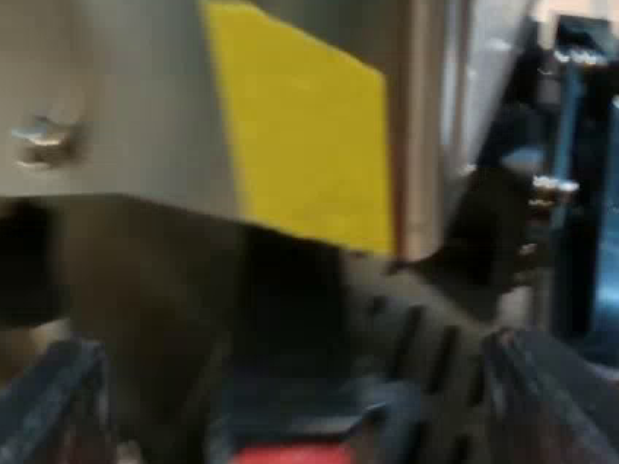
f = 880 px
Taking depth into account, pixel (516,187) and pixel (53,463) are 20 cm apart.
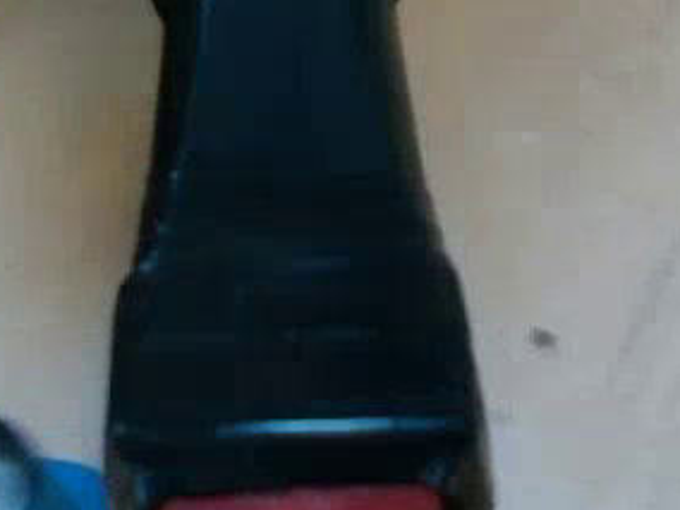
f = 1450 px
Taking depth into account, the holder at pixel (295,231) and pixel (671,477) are 19 cm apart.
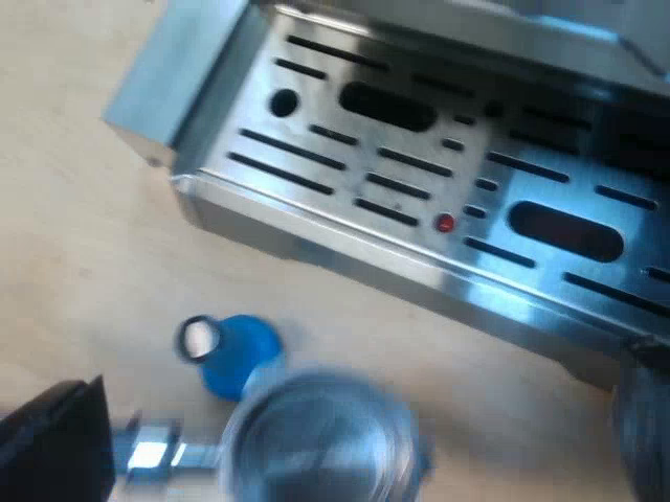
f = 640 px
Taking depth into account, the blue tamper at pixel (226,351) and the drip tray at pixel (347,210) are 10 cm apart.
